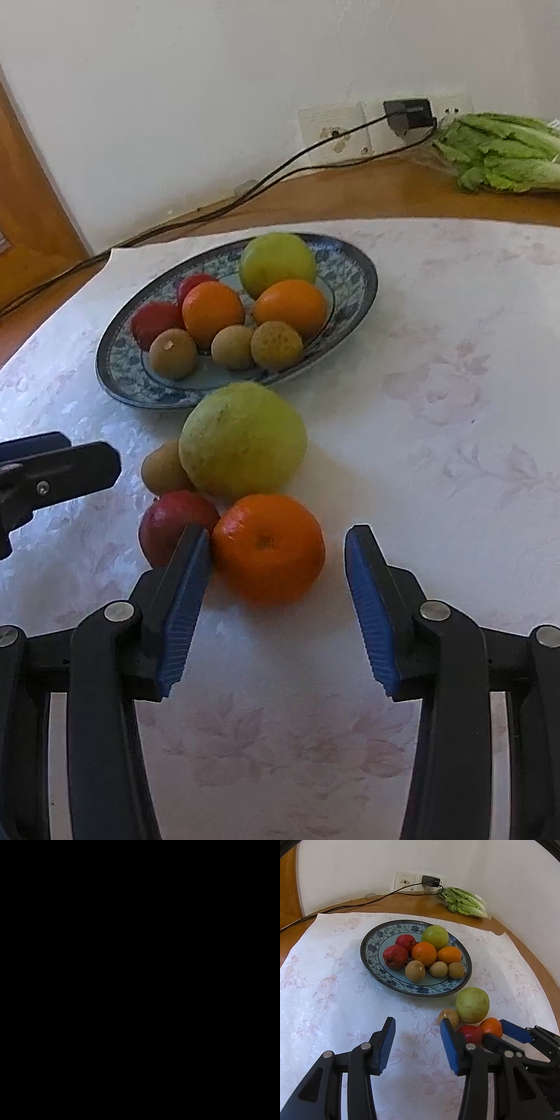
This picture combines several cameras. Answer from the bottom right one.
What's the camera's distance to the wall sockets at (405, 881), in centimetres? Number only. 39.7
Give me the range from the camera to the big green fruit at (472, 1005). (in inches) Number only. 5.3
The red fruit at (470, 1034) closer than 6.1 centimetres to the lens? No.
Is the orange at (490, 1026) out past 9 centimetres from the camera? Yes.
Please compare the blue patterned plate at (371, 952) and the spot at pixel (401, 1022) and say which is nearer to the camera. spot at pixel (401, 1022)
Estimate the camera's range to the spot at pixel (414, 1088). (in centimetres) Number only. 9.9
